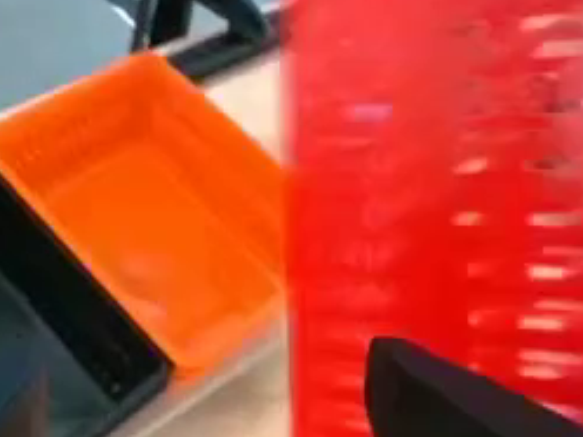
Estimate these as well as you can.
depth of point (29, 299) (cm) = 35.3
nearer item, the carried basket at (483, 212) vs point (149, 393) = carried basket at (483, 212)
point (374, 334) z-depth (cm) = 13.5
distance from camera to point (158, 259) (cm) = 39.5
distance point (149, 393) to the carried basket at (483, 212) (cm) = 20.9
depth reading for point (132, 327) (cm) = 30.9
